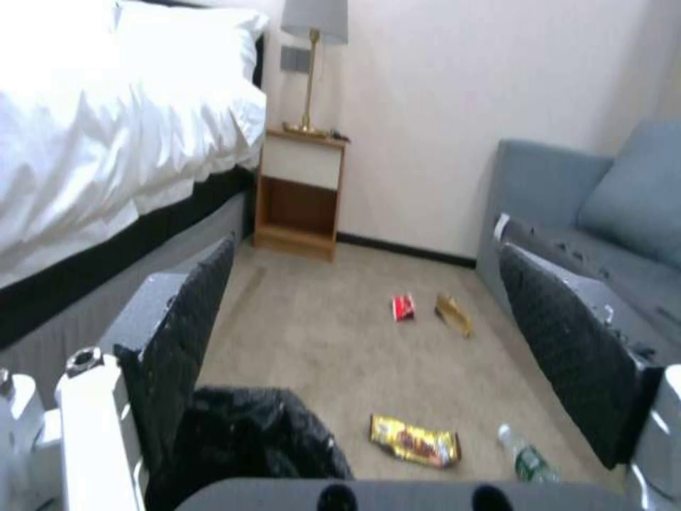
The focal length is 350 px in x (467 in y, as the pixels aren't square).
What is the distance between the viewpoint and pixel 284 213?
1.924 m

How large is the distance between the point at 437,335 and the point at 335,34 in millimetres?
1095

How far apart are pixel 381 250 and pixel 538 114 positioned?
1.002m

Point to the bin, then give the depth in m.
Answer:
(248, 441), 0.403 m

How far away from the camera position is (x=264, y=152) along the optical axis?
1.627 metres

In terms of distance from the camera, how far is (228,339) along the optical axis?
1027 millimetres

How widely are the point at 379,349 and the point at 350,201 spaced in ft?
3.245

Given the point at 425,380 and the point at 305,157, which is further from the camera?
the point at 305,157

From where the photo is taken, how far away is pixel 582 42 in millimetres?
1790

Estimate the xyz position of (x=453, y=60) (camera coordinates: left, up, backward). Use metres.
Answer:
(-0.596, 0.776, -1.841)

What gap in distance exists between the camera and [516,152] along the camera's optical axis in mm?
1785

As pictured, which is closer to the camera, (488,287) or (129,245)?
(129,245)

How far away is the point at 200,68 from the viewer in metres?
1.552

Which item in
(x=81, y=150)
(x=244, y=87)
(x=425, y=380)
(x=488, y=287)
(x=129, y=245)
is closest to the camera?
(x=81, y=150)

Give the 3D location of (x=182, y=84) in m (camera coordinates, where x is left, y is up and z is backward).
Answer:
(0.427, 0.346, -0.929)

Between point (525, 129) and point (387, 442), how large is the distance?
164.0 centimetres

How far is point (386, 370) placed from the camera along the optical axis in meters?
1.045

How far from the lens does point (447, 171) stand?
6.387ft
